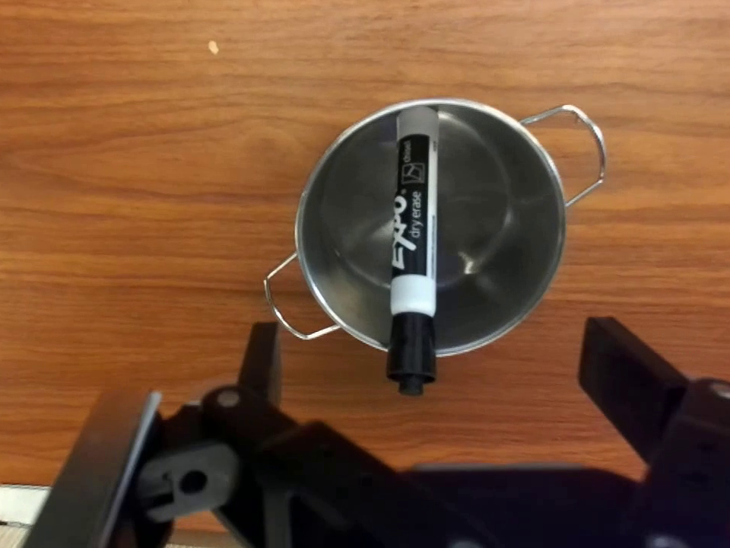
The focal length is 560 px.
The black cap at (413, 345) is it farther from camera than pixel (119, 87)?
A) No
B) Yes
A) No
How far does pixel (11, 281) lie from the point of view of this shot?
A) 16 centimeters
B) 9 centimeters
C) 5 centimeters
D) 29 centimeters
D) 29 centimeters
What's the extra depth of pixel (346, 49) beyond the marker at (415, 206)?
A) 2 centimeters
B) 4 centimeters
B) 4 centimeters
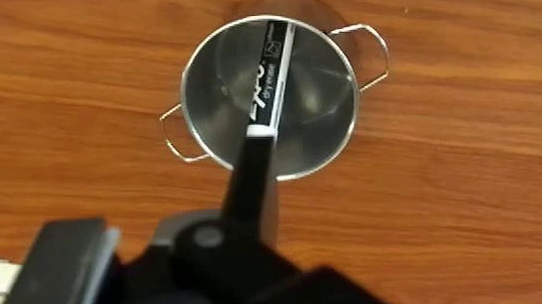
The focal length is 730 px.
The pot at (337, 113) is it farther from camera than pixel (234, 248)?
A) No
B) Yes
B) Yes
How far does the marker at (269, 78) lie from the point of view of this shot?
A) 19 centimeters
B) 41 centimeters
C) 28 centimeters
B) 41 centimeters
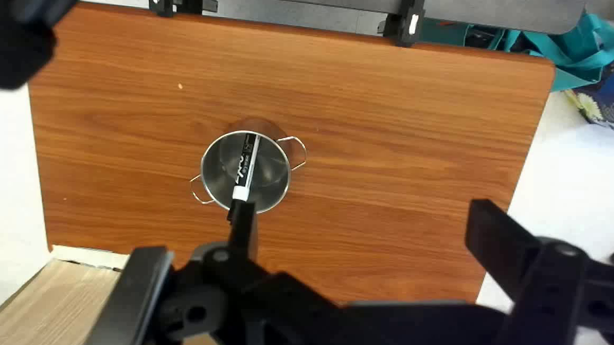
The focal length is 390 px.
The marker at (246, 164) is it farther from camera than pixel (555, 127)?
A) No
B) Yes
A) No
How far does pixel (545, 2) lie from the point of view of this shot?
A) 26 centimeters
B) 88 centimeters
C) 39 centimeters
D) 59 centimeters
C) 39 centimeters
